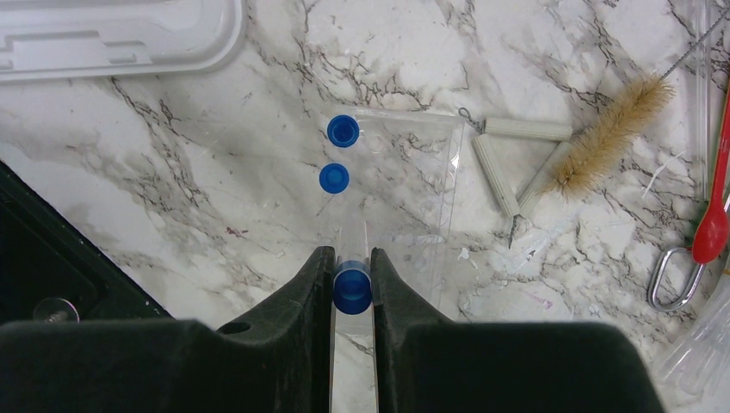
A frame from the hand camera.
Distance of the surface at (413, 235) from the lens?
Depth: 0.250 m.
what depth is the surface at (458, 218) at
Around 0.249 m.
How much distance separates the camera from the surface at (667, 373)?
That's 0.266 m.
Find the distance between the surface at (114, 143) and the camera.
The camera is 0.240 m from the surface at (114, 143).
